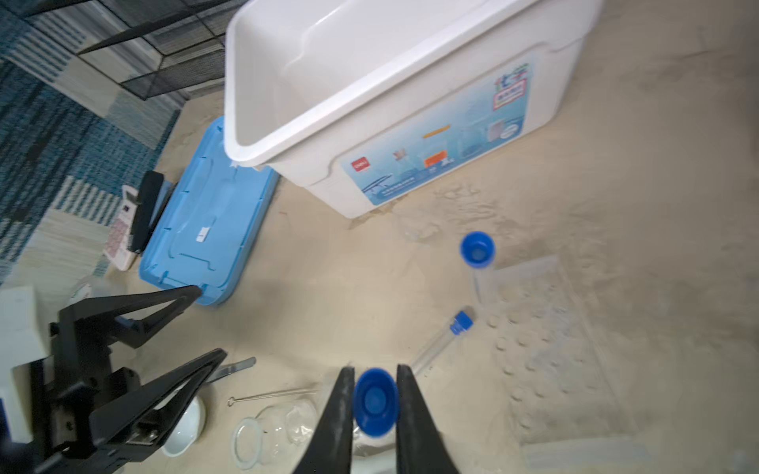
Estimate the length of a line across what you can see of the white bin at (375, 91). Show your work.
Physical size ≈ 32.4 cm
Opposite edges: (225, 108), (557, 108)
Size in pixels = 557 - 225 = 332 px
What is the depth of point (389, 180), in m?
0.296
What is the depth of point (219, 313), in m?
0.394
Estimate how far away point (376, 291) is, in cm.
31.3
